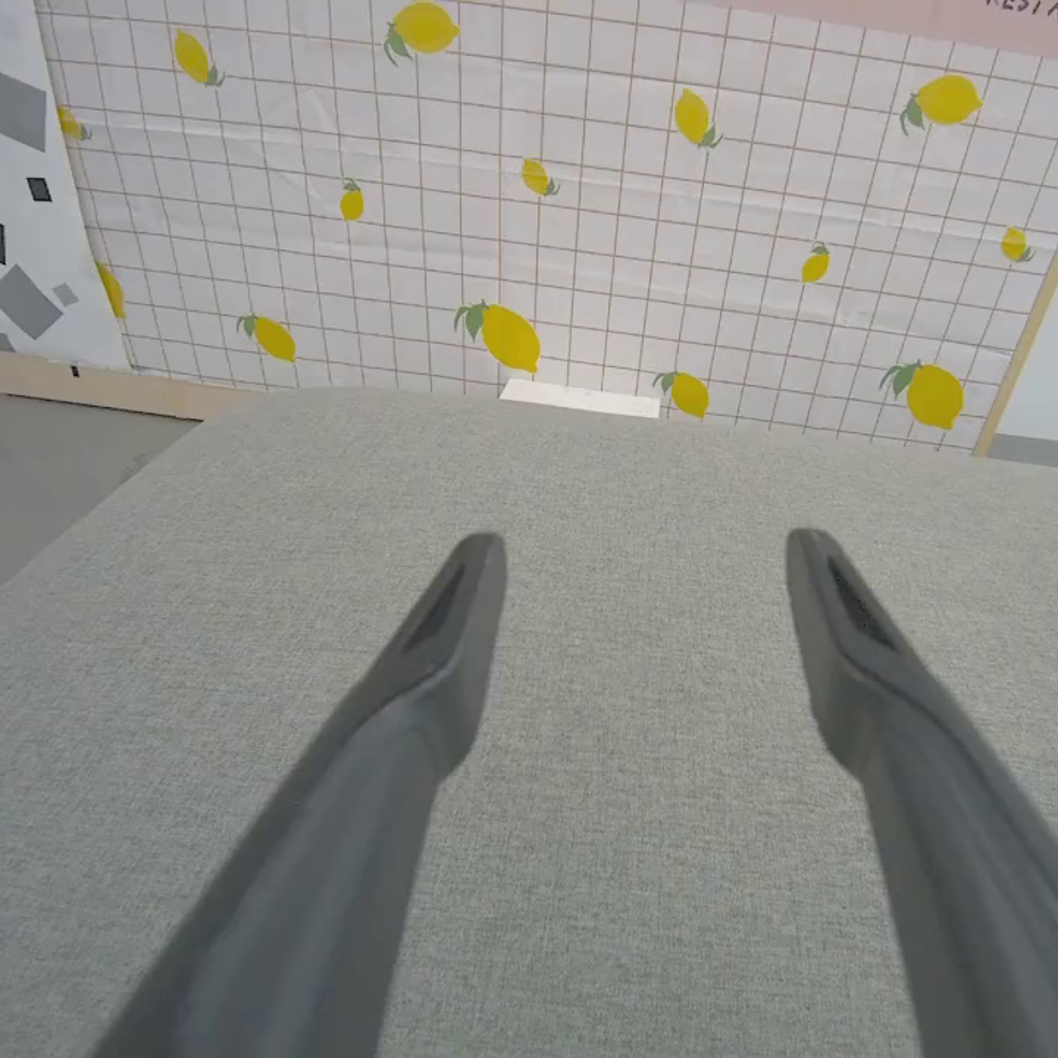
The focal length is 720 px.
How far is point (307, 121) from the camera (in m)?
0.861
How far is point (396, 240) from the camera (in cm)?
93.7
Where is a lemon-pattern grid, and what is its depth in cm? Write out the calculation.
Position in the image: (707, 207)
Endpoints: (73, 161), (1055, 245)
Span in pixels = √((1055 − 73)² + (245 − 161)²) = 986 px
True span ≈ 126.2 cm
Depth = focal length × true span ÷ span in pixels = 720 × 126.2 ÷ 986 = 92.2 cm
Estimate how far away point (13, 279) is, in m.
1.014
